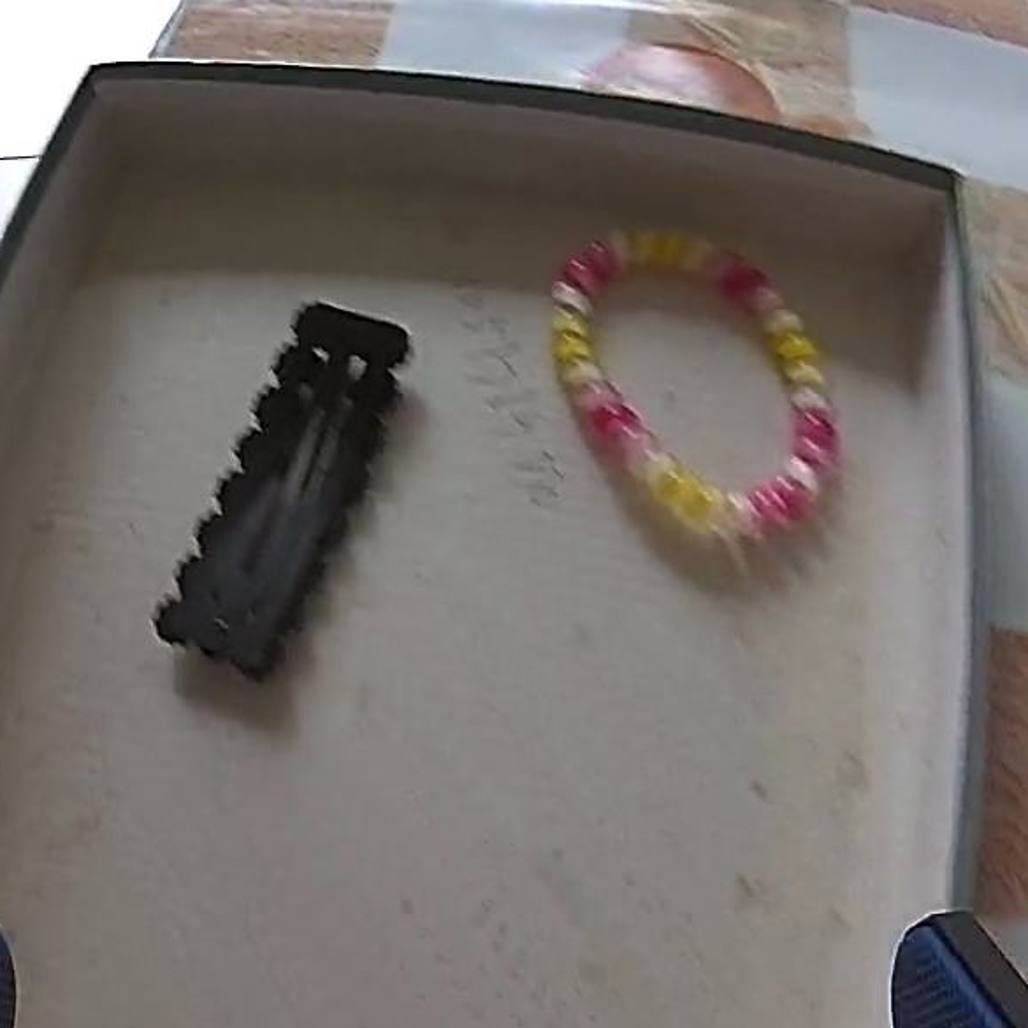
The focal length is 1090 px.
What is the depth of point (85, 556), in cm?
22.7
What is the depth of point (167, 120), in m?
0.24
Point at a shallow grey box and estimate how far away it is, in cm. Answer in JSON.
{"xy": [960, 554], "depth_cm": 19.5}
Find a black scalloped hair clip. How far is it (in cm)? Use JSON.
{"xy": [292, 484], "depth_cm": 22.3}
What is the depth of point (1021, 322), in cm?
24.2
